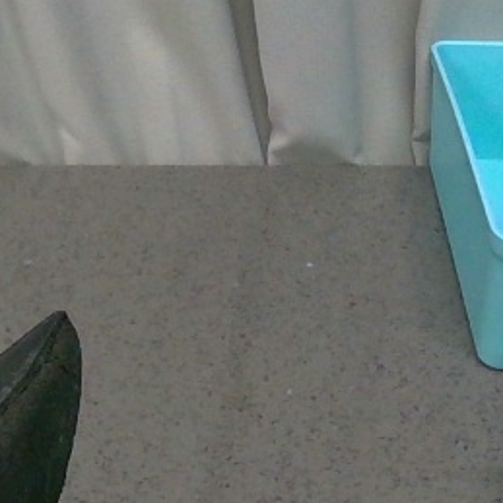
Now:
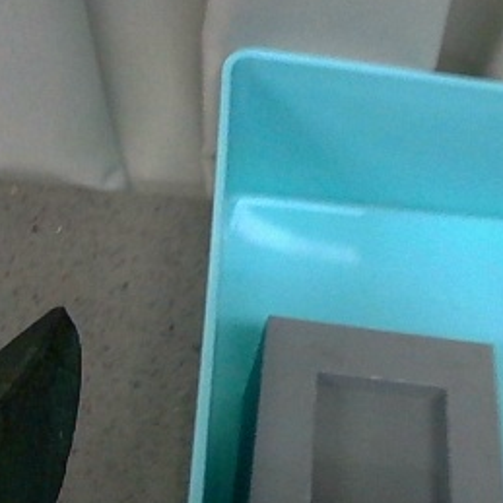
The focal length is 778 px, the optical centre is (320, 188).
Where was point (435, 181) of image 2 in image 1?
out of view
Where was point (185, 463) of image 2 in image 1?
[448, 284]
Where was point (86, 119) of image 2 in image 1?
[347, 107]
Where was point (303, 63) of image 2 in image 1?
[478, 44]
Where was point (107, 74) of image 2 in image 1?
[358, 77]
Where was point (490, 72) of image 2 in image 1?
out of view
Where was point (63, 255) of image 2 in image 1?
[338, 199]
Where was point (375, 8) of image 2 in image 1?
out of view
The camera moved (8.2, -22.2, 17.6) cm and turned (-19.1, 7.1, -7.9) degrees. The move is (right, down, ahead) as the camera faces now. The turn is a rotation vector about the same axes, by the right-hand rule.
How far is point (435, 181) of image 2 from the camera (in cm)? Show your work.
Same point in image 1: out of view, so can't triangulate
Depth by eye ≈ 41.7 cm
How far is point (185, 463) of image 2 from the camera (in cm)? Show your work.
Same point in image 1: (448, 284)
Lens distortion: small
Without the rotation = (448, 284) rotated by (19.1, -7.1, 7.9) degrees = (355, 33)
Disparity in y = 33 − 463 = -430 px
Pixels from centre = 33 − 188 = -155 px
Depth = (focal length × move down − pixels from centre × move ahead) ÷ disparity = (778 × (-22.2) − (-155) × 17.6) ÷ (-430) = (-17271.6 − (-2728)) ÷ (-430) = -14543.6 ÷ (-430) = 33.8 cm
